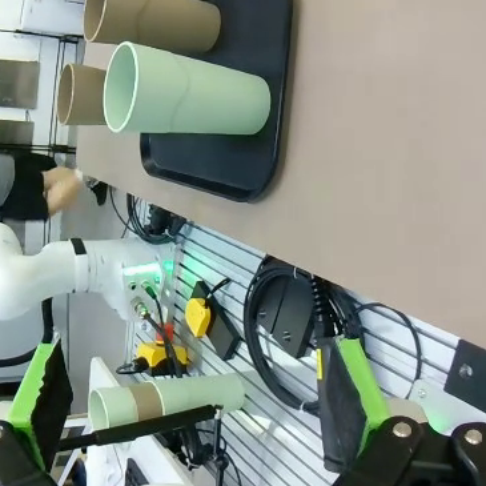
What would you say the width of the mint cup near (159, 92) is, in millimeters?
The mint cup near (159, 92): about 73 millimeters.
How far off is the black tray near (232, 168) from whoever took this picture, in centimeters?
Roughly 56 centimeters from the viewpoint.
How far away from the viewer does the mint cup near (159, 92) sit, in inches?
Approximately 17 inches.
